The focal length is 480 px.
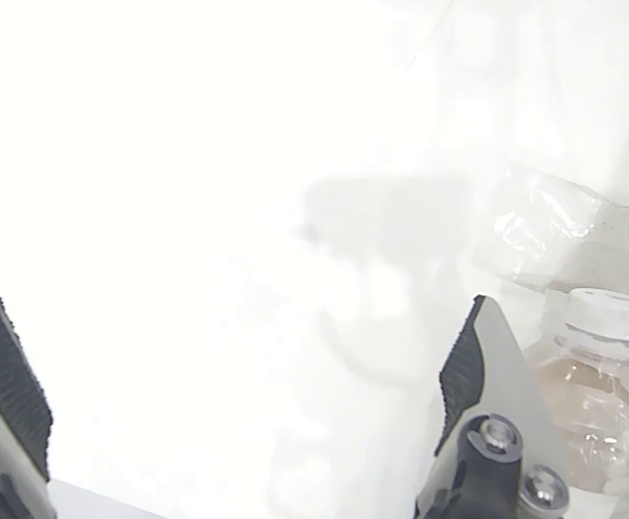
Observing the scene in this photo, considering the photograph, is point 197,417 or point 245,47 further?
point 197,417

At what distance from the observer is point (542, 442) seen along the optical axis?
0.10 metres

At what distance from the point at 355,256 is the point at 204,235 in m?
0.07

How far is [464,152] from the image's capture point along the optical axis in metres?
0.22

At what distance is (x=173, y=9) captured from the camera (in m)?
0.21

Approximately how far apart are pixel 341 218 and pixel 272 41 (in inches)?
3.34

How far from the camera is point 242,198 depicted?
226mm

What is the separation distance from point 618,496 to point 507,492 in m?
0.13

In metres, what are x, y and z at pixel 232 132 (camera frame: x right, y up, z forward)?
(-0.038, 0.060, 0.219)

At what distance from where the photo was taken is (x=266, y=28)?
21.0cm

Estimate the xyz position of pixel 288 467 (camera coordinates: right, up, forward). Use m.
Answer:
(-0.013, -0.114, 0.256)

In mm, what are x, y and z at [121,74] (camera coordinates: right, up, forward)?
(-91, 89, 214)

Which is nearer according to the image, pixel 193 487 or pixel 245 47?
pixel 245 47

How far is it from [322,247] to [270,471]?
0.13 metres

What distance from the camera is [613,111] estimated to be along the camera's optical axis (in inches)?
8.44

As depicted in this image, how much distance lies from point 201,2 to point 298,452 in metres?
0.23

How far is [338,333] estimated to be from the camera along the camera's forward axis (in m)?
0.24

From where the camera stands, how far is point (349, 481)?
256 mm

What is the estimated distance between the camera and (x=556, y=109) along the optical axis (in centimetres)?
21.5

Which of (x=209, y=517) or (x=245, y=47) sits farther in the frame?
(x=209, y=517)

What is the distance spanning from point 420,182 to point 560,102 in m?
0.06
